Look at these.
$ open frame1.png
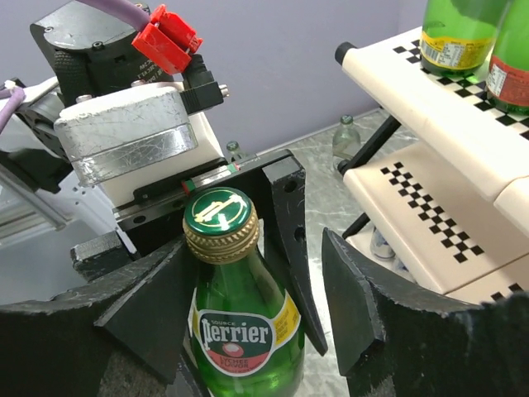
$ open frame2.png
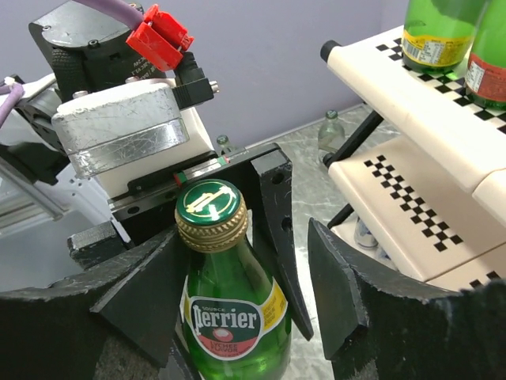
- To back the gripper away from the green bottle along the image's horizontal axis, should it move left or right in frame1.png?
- left
